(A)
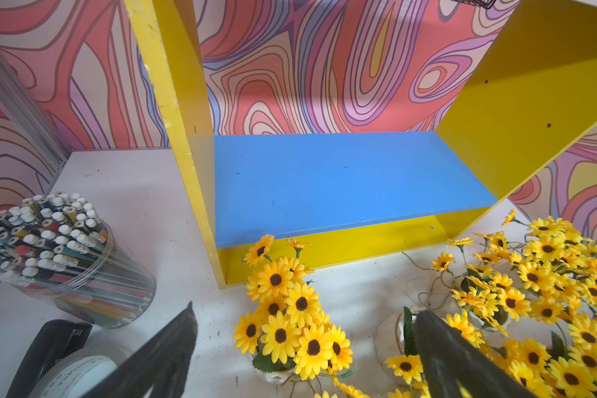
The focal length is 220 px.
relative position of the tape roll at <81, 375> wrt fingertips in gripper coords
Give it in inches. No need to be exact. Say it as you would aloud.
Left eleven inches / down nine inches / forward four inches
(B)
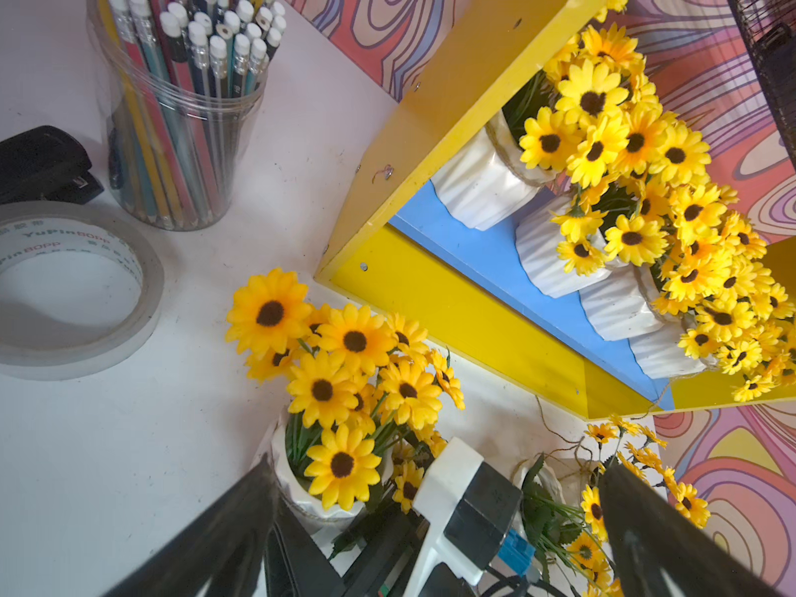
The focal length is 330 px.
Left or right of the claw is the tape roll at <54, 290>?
Left
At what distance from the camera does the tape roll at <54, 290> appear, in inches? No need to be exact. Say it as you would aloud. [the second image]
Nine inches
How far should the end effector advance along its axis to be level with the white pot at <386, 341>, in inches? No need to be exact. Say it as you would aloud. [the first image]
Six inches
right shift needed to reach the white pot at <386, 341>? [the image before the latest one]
Yep
